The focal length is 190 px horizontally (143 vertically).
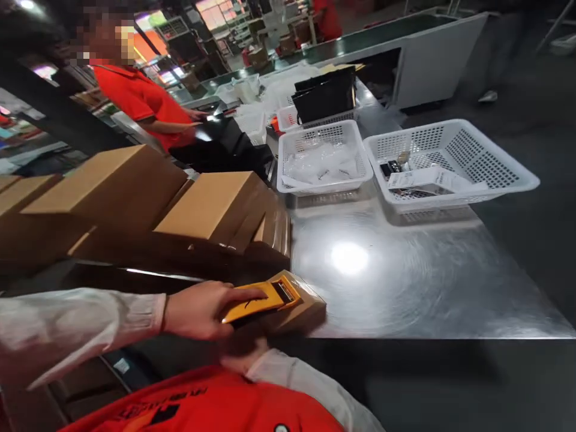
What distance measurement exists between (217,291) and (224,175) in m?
0.294

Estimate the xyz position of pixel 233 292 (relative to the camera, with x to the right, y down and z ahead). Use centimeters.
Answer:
(-7.6, 14.4, 27.2)

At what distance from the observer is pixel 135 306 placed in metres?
0.221

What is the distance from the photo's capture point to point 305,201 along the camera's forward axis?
74.7 centimetres

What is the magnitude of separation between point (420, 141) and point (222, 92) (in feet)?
5.768

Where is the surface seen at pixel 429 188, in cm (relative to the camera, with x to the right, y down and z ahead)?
(42.2, -10.9, 55.1)

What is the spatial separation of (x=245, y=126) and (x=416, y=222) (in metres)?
1.255

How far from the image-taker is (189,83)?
2.091 metres

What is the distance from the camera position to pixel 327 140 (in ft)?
2.552

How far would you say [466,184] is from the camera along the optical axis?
1.700 ft

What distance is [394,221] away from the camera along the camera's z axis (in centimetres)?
57.3

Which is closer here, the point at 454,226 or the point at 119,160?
the point at 119,160

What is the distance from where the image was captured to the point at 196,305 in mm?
246

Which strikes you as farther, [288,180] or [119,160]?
[288,180]

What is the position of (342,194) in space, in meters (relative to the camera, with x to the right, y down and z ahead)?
(0.201, -0.103, 0.687)

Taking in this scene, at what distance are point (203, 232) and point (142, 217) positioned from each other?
17.9 centimetres

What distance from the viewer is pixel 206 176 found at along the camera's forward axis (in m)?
0.435

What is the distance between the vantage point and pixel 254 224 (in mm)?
411

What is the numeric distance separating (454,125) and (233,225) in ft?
2.519

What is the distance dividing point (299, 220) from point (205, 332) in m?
0.502
